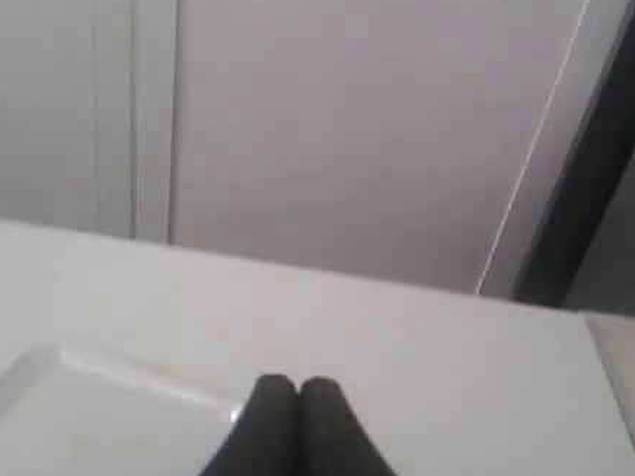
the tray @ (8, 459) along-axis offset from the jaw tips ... 31 cm
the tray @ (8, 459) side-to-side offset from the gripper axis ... 19 cm to the left
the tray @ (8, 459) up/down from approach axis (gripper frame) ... 24 cm down
